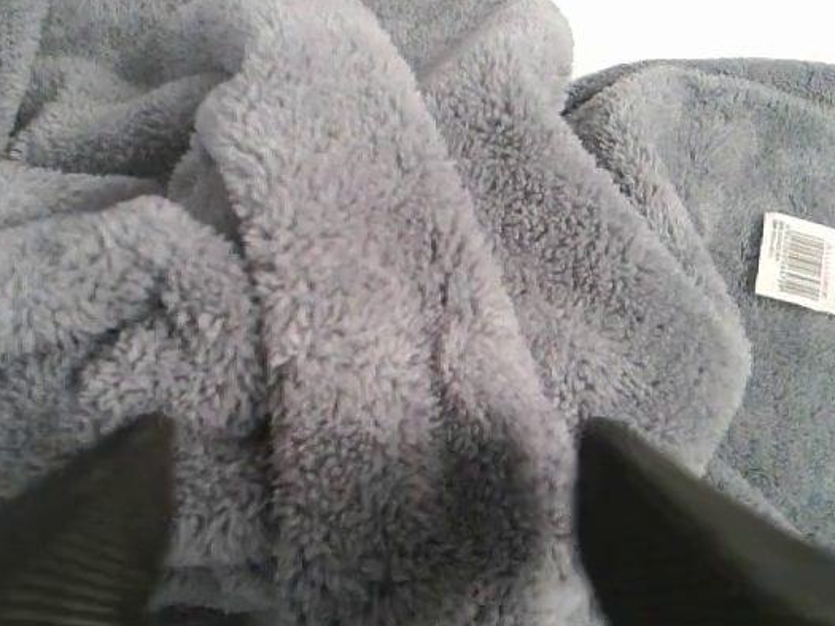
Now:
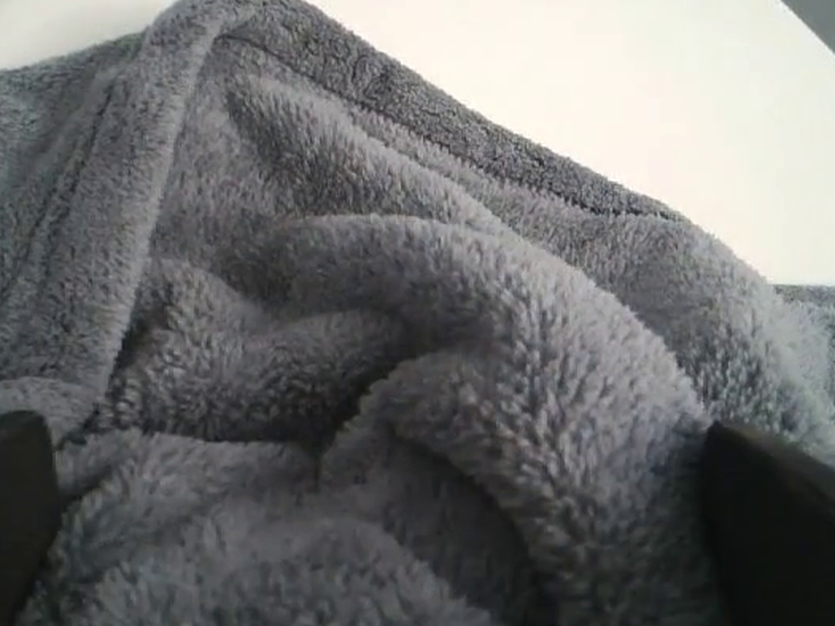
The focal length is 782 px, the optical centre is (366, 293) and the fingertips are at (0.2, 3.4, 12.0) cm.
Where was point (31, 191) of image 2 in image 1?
out of view
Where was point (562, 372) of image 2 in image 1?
[271, 69]
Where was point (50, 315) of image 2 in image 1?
out of view
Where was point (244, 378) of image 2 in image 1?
[104, 127]
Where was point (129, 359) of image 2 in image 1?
[24, 124]
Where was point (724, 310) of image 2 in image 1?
[484, 32]
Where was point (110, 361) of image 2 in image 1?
[7, 118]
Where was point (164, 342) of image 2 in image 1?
[49, 109]
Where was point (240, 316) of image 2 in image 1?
[117, 92]
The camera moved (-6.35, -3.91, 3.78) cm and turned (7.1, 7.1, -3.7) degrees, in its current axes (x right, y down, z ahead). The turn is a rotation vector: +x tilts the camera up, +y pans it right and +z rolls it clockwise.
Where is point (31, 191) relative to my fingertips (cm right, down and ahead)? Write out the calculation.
Same point in image 1: out of view, so can't triangulate
Depth by eye ≈ 17.6 cm
Right of the camera = (x - centre x) × depth / focal length = (31 - 366) × 17.6 / 782 = -7.5 cm
Down from the camera = (y - centre y) × depth / focal length = (191 - 293) × 17.6 / 782 = -2.3 cm
Offset = (right, down, depth) - fingertips = (-7.5, -2.3, 17.6) - (0.2, 3.4, 12.0) = (-7.7, -5.7, 5.6) cm
If I closed now, would that point be between the fingertips? no
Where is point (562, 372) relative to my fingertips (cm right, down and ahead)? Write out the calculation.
Same point in image 1: (271, 69)
Lens distortion: small
With the camera's turn undone = (271, 69) rotated by (-7.1, -7.1, 3.7) degrees = (186, 158)
Shift in x = 186 - 562 = -376 px
Pixels from centre = 186 - 366 = -180 px
Depth = (focal length × move right - pixels from centre × move ahead) / shift = (782 × (-6.35) - (-180) × 3.78) / (-376) = (-4965.7 - (-680.4)) / (-376) = -4285.3 / (-376) = 11.4 cm
Right of the camera = (x - centre x) × depth / focal length = (562 - 366) × 11.4 / 782 = 2.9 cm
Down from the camera = (y - centre y) × depth / focal length = (372 - 293) × 11.4 / 782 = 1.2 cm
Offset = (right, down, depth) - fingertips = (2.9, 1.2, 11.4) - (0.2, 3.4, 12.0) = (2.7, -2.2, -0.6) cm
If I closed now, would that point be between the fingertips? no
